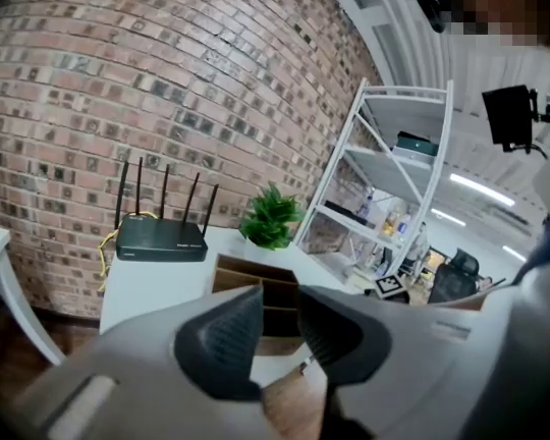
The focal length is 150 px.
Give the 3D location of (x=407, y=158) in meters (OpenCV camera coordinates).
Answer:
(0.701, -0.314, 0.627)

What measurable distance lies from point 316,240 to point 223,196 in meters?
0.89

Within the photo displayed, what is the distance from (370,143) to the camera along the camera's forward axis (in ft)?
3.77

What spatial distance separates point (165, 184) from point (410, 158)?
43.32 inches

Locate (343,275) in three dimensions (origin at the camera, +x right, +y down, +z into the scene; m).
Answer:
(0.522, 0.426, 1.091)

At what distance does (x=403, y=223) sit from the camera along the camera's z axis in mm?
939

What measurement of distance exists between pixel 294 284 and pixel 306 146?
715mm

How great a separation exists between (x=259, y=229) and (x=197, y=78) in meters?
0.56

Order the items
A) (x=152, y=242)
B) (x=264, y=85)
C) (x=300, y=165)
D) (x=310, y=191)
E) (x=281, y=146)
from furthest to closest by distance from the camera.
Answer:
(x=310, y=191), (x=300, y=165), (x=281, y=146), (x=264, y=85), (x=152, y=242)

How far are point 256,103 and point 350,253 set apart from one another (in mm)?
1716

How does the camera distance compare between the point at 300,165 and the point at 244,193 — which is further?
the point at 300,165

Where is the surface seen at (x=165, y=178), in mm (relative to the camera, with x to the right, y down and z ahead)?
(-349, -129, 416)

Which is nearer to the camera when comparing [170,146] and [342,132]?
[170,146]

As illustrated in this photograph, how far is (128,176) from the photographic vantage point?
389mm

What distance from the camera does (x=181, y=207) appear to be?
1.813 feet

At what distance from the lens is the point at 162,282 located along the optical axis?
0.29 metres

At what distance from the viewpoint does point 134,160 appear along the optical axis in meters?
0.38

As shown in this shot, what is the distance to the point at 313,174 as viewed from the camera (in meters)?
0.90

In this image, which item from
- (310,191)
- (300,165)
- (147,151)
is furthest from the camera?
(310,191)

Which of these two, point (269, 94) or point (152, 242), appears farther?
point (269, 94)

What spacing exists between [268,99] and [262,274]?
670 mm

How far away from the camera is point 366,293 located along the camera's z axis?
0.31 m

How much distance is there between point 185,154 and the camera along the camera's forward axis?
47.7cm
